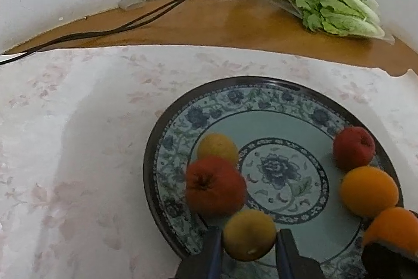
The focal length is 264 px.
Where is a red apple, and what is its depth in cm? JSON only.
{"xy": [214, 186], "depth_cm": 12.5}
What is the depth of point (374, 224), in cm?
12.3
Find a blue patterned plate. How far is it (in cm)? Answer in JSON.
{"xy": [258, 102], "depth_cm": 20.7}
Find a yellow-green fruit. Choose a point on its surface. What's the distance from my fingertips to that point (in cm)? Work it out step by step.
Where the fingertips would meet: at (245, 236), depth ≈ 13.1 cm
Yellow-green fruit: at (250, 234), depth ≈ 11.0 cm
Forward = object depth - fingertip depth = 11.0 - 13.1 = -2.1 cm
Right of the fingertips ≈ 0.2 cm
Down from the fingertips ≈ -0.6 cm
Total distance = √(forward² + right² + down²) = √((-2.1)² + 0.2² + (-0.6)²) = 2.2 cm
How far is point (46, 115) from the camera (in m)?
0.17
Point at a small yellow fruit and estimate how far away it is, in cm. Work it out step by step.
Pixel: (217, 147)
Edges: (198, 144), (238, 150)
Apparent size = √((238 - 198)² + (150 - 144)²) = 40 px
Real size ≈ 2.4 cm
Depth = focal length × real size / apparent size = 264 × 2.4 / 40 = 15.8 cm
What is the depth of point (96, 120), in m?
0.17
